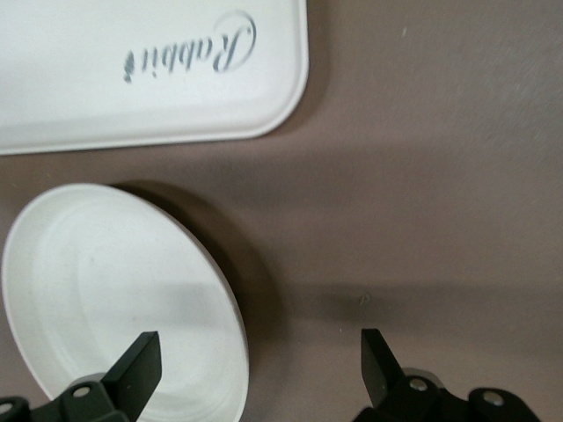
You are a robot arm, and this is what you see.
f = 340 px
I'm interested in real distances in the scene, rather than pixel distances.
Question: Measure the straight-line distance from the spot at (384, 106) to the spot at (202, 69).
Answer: Approximately 97 mm.

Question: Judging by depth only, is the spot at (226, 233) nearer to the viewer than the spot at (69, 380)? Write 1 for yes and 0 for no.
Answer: 1

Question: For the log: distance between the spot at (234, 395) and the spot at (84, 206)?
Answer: roughly 151 mm

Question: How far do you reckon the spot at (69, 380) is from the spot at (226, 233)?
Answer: Straight line: 196 mm.

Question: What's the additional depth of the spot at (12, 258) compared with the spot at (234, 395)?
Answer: It's 32 mm deeper.

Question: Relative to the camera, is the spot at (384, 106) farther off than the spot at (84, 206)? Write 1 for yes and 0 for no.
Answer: 0

